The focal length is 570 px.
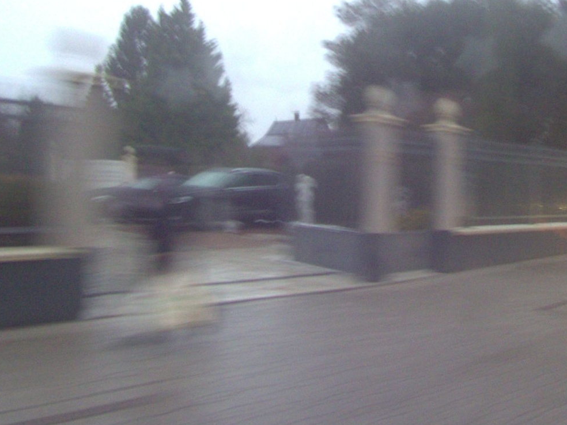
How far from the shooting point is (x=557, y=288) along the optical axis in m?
8.02

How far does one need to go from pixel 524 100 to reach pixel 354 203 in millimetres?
10244

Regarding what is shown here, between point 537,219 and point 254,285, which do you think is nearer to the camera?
point 254,285

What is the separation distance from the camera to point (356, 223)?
8.56 m

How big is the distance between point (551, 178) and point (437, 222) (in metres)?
5.60

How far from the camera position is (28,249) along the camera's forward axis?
569 cm

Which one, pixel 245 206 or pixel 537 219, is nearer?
pixel 537 219

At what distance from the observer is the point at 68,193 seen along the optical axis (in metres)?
5.71

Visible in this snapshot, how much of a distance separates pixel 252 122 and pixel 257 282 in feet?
235

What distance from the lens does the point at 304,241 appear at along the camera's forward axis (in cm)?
956

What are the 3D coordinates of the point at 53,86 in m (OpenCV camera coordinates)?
(-2.22, -1.18, 5.66)

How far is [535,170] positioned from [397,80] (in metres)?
6.61

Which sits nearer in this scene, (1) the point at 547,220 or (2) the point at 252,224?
(1) the point at 547,220

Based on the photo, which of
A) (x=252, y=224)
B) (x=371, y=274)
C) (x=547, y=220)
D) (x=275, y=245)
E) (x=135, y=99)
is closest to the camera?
(x=371, y=274)

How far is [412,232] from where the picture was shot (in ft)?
29.2

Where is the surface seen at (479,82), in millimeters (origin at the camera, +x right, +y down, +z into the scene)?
(4261, -2723, 12128)

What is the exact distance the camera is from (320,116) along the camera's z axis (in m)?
23.1

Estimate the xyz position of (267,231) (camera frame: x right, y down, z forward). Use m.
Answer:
(-0.38, 0.48, 14.73)

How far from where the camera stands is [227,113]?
51865mm

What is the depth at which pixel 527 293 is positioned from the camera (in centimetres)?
769

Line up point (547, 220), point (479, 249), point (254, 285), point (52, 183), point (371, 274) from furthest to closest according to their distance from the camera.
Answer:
point (547, 220) → point (479, 249) → point (371, 274) → point (254, 285) → point (52, 183)

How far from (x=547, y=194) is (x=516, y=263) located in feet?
13.4

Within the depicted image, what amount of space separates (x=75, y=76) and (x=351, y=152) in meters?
4.24
